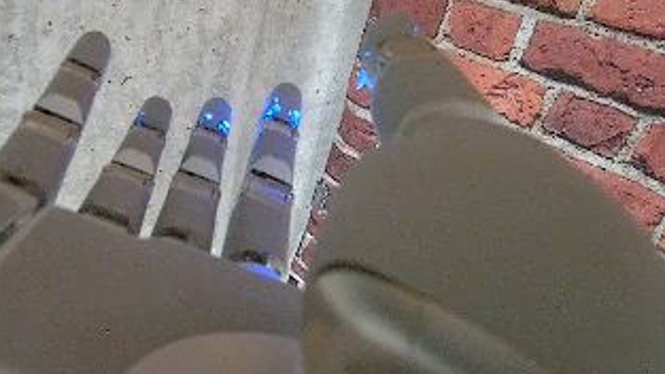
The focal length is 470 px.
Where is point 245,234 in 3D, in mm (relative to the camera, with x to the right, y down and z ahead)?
(-22, 11, 118)

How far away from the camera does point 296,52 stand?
0.757m

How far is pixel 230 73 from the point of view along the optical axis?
64.8 centimetres

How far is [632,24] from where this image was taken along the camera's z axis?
0.598m

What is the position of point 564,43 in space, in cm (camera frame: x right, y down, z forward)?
(26.8, -16.4, 63.5)

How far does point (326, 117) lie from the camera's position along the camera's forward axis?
33.78 inches

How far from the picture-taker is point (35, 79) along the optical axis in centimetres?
41.1

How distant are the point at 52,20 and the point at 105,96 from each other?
10.7 centimetres

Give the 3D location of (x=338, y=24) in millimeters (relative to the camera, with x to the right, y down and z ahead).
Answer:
(8, -260, 818)

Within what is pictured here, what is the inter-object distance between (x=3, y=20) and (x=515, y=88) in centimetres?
61.0

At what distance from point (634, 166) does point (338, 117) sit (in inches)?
15.50

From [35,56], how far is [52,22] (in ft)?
0.116

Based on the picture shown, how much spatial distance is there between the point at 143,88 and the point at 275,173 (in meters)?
0.461

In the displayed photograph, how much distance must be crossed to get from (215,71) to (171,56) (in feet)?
0.282

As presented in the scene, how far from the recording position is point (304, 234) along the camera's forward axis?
3.183ft

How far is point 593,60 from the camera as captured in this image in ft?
2.053

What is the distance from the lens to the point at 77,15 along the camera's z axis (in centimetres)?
42.0

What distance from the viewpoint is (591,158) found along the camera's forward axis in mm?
659
